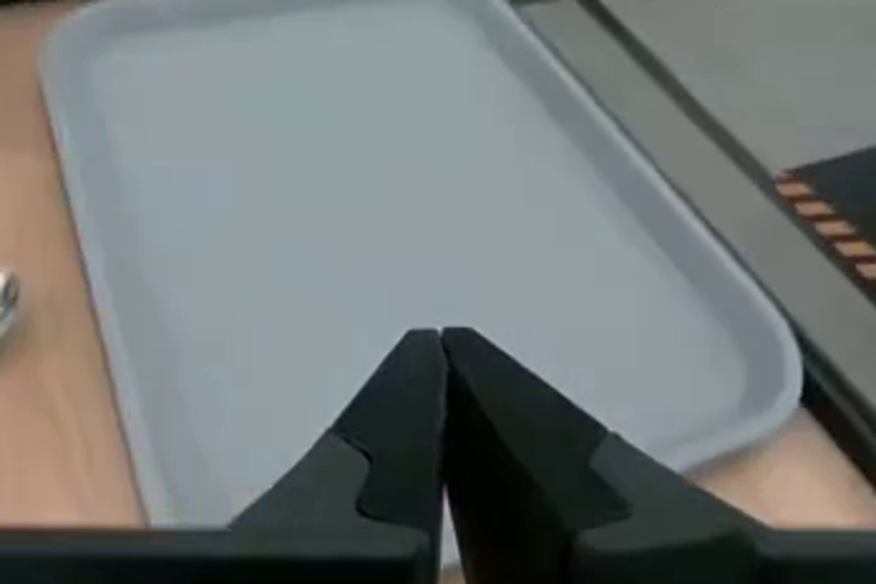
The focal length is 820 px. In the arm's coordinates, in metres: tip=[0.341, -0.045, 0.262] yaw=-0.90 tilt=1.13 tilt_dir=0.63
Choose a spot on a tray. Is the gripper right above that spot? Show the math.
Tray: at (404, 195)
Spot straight below the gripper: below the image
Offset right in the image ≈ 0.041 m
Offset up in the image ≈ 0.302 m
Image right, in the arm's axes = (cos(yaw), sin(yaw)) = (cos(-0.90), sin(-0.90)) = (0.622, -0.783)
Image up, in the arm's axes = (-sin(yaw), cos(yaw)) = (0.783, 0.622)
Move = offset right × image right + offset up × image up = 0.041 × (0.622, -0.783) + 0.302 × (0.783, 0.622) = (0.262, 0.156) m
New position = tip + move = (0.341, -0.045) + (0.262, 0.156) = (0.603, 0.111) m
Length of the move = √(0.262² + 0.156²) = 0.305 m
Lined up (within 0.02 m)? 0.305 ≥ 0.02, so no
